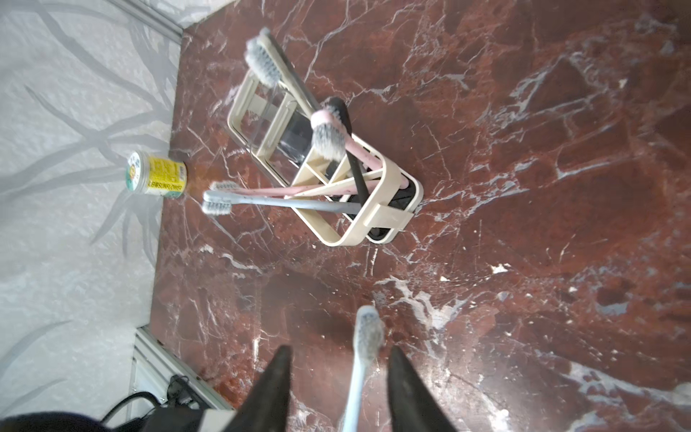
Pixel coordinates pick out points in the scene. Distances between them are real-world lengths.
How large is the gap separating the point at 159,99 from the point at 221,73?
25.5cm

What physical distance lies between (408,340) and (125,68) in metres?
0.780

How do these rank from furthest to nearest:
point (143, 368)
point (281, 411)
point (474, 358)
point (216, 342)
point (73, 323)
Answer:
point (143, 368) → point (73, 323) → point (216, 342) → point (474, 358) → point (281, 411)

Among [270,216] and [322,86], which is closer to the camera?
[322,86]

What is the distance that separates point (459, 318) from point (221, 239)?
41.3cm

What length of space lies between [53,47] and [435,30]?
2.300 feet

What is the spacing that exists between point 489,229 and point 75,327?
83.3 centimetres

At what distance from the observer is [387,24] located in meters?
0.305

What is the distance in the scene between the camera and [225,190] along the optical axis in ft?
0.635

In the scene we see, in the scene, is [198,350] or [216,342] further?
[198,350]

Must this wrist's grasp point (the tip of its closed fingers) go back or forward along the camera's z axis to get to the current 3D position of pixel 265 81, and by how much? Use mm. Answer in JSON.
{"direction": "forward", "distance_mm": 51}

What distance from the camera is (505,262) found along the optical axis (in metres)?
0.227

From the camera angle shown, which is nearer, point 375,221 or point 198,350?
point 375,221

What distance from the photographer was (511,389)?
0.219 m

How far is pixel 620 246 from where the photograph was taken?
0.619 feet

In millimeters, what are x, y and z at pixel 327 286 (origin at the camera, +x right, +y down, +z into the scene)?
(-13, 87, 332)

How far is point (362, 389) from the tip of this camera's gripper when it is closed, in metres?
0.247

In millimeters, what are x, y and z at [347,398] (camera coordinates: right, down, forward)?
(14, 211, 304)

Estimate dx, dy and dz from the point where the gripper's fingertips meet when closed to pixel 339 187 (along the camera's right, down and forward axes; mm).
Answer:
(1, -74, 104)

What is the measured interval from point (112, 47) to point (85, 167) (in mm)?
254

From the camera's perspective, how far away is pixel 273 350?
0.378 metres

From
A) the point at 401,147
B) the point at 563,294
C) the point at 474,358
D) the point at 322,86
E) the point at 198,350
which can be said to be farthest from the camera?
the point at 198,350

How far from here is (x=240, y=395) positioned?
0.413m

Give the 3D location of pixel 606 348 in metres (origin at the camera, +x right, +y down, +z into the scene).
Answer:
(0.211, 0.095, 0.190)

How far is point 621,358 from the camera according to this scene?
0.608ft

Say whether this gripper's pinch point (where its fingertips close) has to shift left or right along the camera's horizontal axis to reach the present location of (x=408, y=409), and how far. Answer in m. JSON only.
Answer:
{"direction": "right", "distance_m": 0.020}

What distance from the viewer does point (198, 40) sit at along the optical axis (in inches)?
21.80
